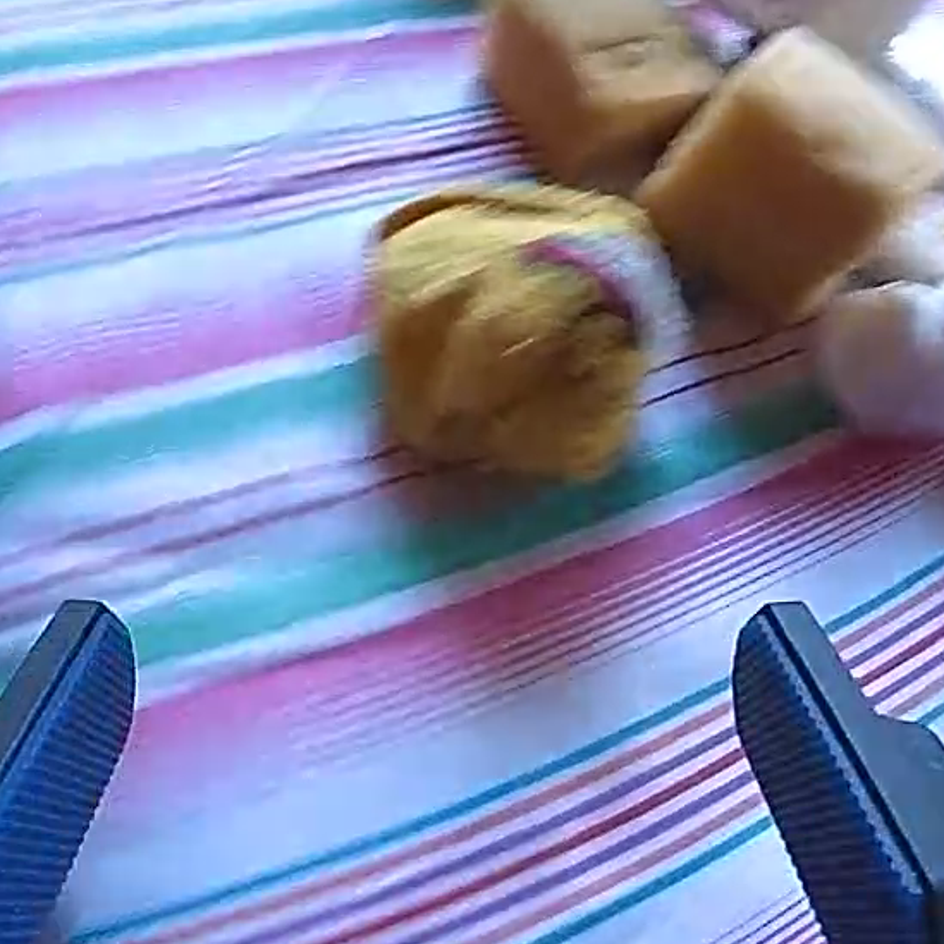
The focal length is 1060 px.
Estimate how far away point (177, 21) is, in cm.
30.8
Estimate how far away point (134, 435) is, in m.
0.217
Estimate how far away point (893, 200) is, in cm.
22.5
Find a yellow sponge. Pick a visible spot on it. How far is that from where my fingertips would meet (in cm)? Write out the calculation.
Where the fingertips would meet: pixel (428, 598), depth ≈ 13.1 cm
Yellow sponge: pixel (802, 157), depth ≈ 23.2 cm
Forward = object depth − fingertip depth = 23.2 − 13.1 = 10.1 cm
Right of the fingertips ≈ 8.6 cm
Down from the fingertips ≈ -7.3 cm
Straight-line distance = √(forward² + right² + down²) = √(10.1² + 8.6² + (-7.3)²) = 15.1 cm
